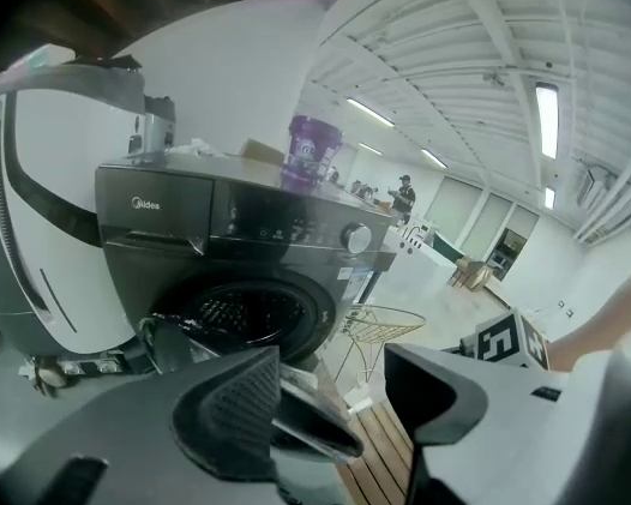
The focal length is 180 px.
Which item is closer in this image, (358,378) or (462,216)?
(358,378)

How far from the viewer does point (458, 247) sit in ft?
14.276

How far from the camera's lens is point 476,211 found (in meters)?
3.966

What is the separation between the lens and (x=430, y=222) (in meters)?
5.007

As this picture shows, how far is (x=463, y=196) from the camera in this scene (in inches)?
169.13

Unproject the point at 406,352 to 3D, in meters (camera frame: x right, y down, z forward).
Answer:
(0.042, 0.048, 0.073)

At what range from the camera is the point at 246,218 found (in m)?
0.283

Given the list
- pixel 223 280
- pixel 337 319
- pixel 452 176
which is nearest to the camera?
pixel 223 280

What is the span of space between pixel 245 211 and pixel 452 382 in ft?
0.990

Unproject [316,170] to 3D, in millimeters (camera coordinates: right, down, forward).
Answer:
(-1, -242, 513)

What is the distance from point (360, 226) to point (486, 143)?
4026mm

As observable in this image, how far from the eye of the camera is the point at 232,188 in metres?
0.255

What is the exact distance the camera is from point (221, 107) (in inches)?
43.30

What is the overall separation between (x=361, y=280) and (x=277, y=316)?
0.899ft

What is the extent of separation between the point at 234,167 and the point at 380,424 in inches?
52.32

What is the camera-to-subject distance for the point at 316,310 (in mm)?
466

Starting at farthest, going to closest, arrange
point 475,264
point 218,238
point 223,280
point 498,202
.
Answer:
point 498,202, point 475,264, point 223,280, point 218,238

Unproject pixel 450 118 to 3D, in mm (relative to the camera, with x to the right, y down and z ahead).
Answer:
(2265, -2377, 2230)

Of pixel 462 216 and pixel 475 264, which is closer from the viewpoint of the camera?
pixel 475 264

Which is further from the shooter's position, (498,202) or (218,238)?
(498,202)

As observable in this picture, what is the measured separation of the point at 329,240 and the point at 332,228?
2.6 centimetres

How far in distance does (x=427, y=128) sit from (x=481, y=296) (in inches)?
158.40

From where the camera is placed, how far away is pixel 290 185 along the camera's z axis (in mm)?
344
